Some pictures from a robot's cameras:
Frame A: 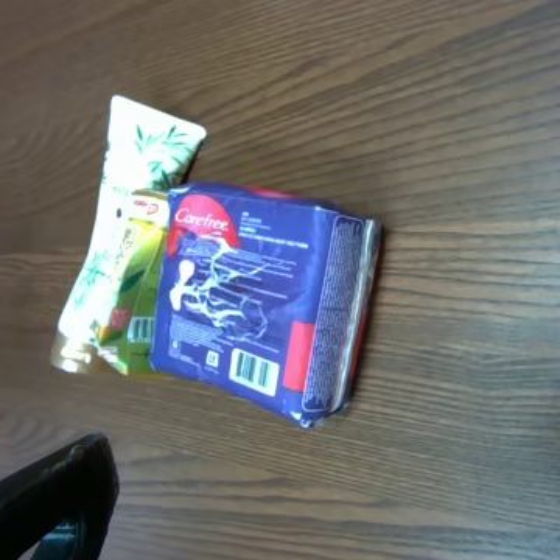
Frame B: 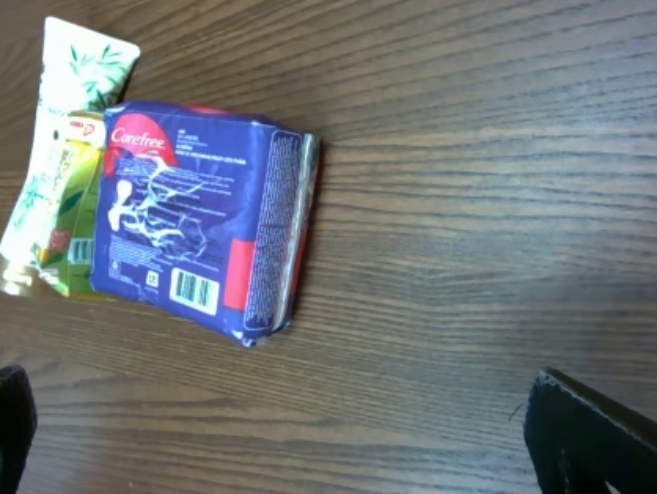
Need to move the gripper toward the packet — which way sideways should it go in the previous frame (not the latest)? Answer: left
